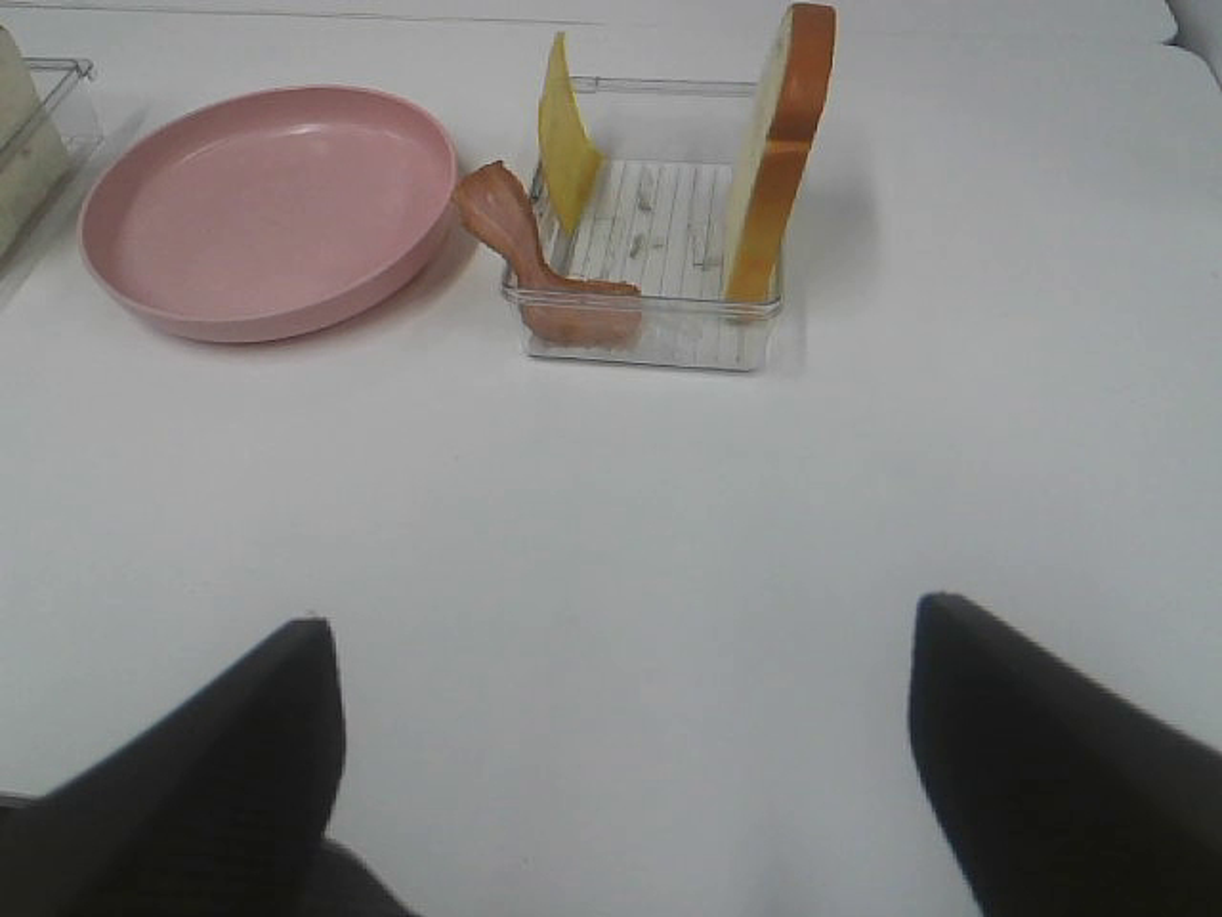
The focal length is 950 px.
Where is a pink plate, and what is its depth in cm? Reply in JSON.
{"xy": [268, 199], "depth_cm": 56.2}
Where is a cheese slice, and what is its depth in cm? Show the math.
Position in the image: (562, 132)
Edges: (548, 57), (584, 213)
Size in the image = √((584 - 548)² + (213 - 57)²) = 160 px
Physical size ≈ 8.7 cm
Distance from the camera = focal length · physical size / size in the image = 950 · 8.7 / 160 = 51.7 cm
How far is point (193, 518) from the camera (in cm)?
42.6
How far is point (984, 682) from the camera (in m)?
0.107
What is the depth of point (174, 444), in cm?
45.4
